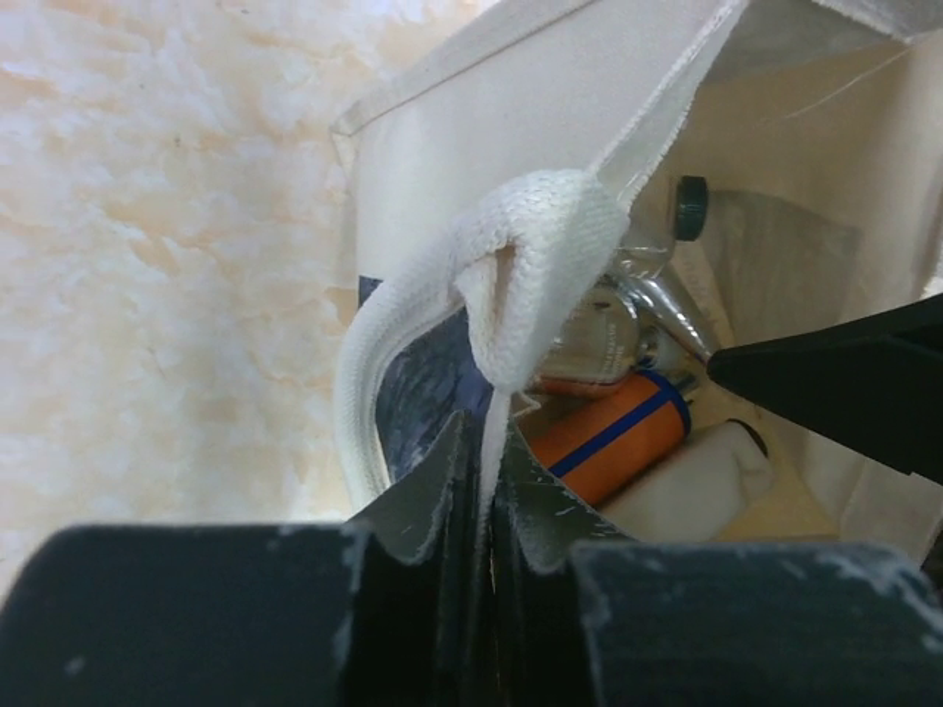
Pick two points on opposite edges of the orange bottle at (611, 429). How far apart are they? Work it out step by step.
Real size ≈ 5.1 cm
Edges: (593, 402), (640, 471)
Apparent size = √((640 - 593)² + (471 - 402)²) = 83 px
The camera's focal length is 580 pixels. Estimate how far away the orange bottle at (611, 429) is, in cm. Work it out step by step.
Distance from the camera = focal length × real size / apparent size = 580 × 5.1 / 83 = 35.6 cm
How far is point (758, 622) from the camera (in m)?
0.031
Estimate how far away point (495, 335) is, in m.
0.113
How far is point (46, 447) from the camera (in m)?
0.287
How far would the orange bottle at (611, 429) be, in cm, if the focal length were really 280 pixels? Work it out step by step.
Distance from the camera = focal length × real size / apparent size = 280 × 5.1 / 83 = 17.2 cm
